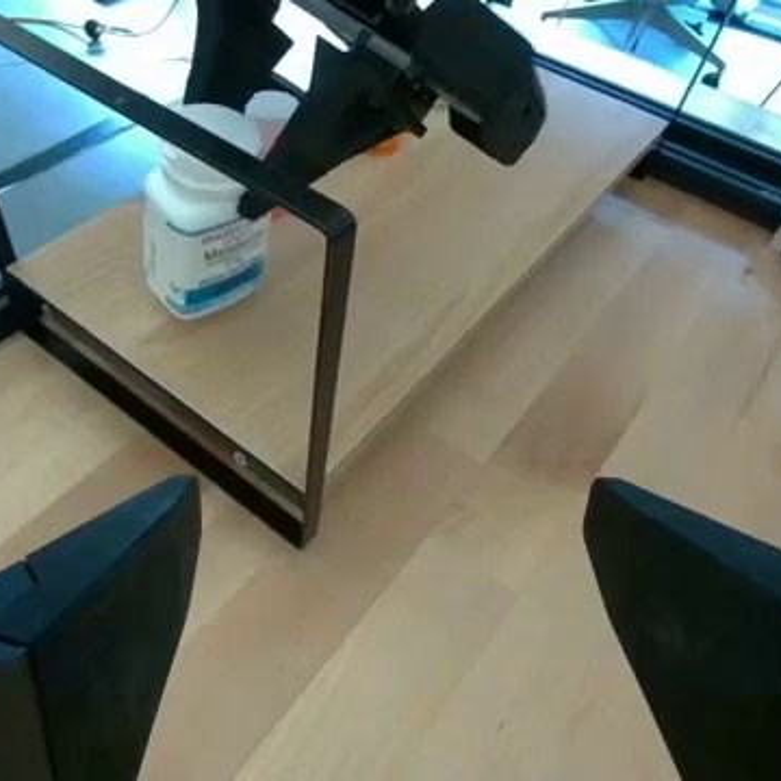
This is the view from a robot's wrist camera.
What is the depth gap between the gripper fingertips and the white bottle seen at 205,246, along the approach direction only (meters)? The white bottle seen at 205,246 is 0.213 m ahead.
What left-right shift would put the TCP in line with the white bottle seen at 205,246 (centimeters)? 6.5 cm to the left, roughly.
